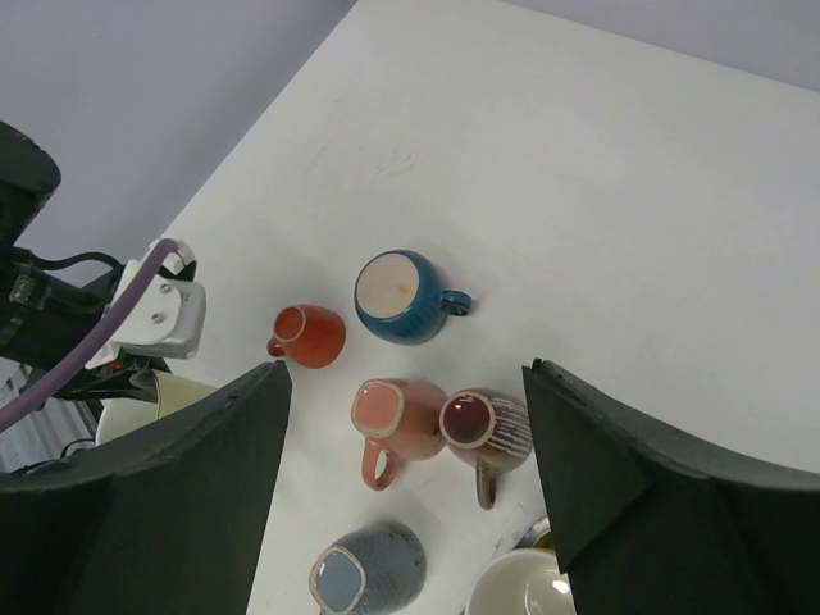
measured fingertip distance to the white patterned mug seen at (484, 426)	0.216 meters
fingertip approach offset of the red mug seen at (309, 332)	0.212 meters
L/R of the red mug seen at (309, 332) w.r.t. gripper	Left
